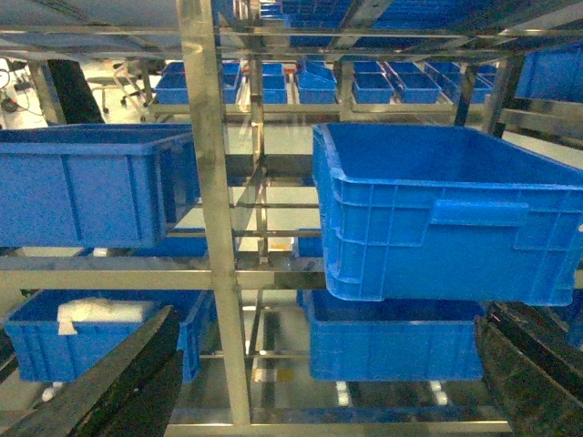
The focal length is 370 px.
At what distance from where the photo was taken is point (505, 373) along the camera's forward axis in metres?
0.090

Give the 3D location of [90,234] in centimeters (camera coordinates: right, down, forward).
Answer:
(-33.4, 1.0, 59.8)

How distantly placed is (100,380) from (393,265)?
0.400m

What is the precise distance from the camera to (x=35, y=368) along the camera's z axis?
84.4 cm

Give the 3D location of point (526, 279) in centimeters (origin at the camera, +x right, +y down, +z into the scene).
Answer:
(27.9, 6.3, 45.0)

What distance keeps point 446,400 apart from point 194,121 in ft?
2.963

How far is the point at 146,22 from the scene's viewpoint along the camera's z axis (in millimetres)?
599

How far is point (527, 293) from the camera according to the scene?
0.458 m

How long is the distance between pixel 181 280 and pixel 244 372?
239mm

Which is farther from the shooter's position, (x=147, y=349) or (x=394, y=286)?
(x=394, y=286)

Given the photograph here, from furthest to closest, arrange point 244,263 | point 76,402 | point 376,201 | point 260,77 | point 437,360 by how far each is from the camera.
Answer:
point 260,77, point 437,360, point 244,263, point 376,201, point 76,402

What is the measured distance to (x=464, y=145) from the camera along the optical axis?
2.579 feet

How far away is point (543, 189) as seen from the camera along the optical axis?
15.39 inches

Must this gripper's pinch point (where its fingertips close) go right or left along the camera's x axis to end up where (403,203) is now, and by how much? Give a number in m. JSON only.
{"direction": "right", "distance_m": 0.106}

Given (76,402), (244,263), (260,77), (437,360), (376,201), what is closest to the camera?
(76,402)

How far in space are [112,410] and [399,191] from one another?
0.365 meters

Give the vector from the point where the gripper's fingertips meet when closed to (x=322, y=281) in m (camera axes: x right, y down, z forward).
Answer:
(0.029, 0.058, 0.460)

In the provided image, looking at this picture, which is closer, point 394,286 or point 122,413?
point 122,413

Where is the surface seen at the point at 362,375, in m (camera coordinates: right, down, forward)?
(0.151, 0.347, 0.871)

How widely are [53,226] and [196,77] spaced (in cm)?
35.4

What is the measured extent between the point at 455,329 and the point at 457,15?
63.0 centimetres

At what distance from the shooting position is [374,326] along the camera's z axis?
81.5 centimetres

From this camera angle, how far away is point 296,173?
47.79 inches

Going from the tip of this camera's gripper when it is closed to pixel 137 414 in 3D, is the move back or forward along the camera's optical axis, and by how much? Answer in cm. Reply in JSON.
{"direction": "back", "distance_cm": 2.3}

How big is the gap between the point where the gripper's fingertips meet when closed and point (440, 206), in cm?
32.7

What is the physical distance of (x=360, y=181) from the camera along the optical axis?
39.4 cm

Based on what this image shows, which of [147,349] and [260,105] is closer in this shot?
[147,349]
